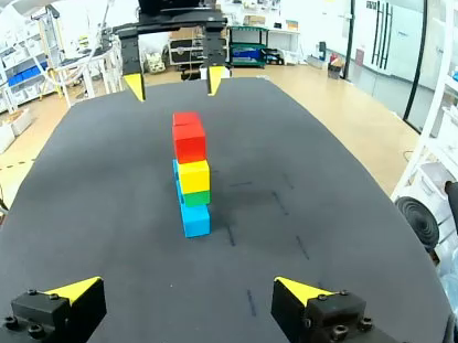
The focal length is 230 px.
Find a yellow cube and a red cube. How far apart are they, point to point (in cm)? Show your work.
Yellow cube: pixel (193, 173), depth ≈ 23.4 cm
Red cube: pixel (188, 136), depth ≈ 22.1 cm
Difference across the image ≈ 3.6 cm
Depth difference = 23.4 − 22.1 = 1.3 cm
Straight-line distance = √(difference across the image² + depth difference²) = √(3.6² + 1.3²) = 3.8 cm
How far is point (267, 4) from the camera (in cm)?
310.8
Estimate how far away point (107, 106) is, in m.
0.60
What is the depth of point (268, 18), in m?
3.30
